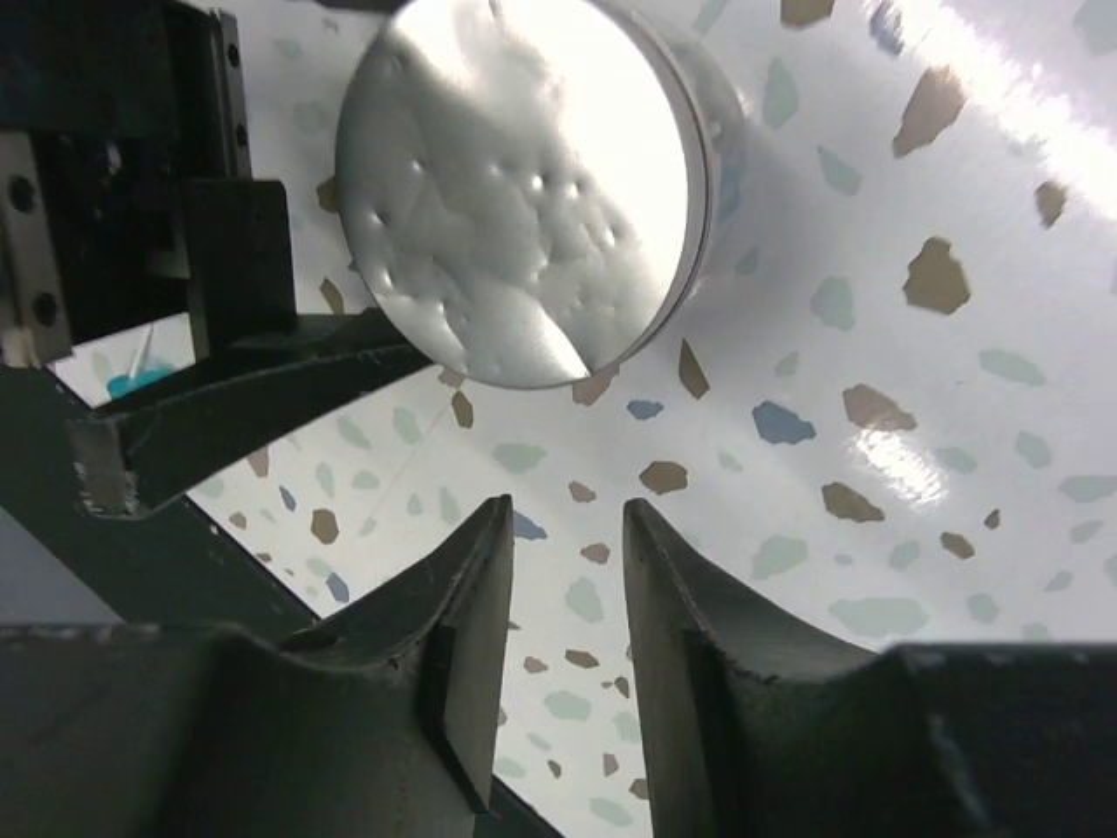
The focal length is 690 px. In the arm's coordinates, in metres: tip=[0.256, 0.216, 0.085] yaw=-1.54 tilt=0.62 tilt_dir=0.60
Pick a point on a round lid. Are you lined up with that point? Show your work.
Round lid: pixel (520, 164)
Where the gripper would land, going straight down: (656, 403)
Error right in the picture ≈ -0.012 m
Error up in the picture ≈ 0.070 m
Picture right, in the arm's axes = (cos(yaw), sin(yaw)) = (cos(-1.54), sin(-1.54)) = (0.031, -1.000)
Picture up, in the arm's axes = (-sin(yaw), cos(yaw)) = (1.000, 0.031)
Move = error right × picture right + error up × picture up = -0.012 × (0.031, -1.000) + 0.070 × (1.000, 0.031) = (0.070, 0.014) m
Goal = tip + move = (0.256, 0.216) + (0.070, 0.014) = (0.326, 0.230) m
Distance to move = √(0.070² + 0.014²) = 0.071 m
Lined up (within 0.02 m)? 0.071 ≥ 0.02, so no
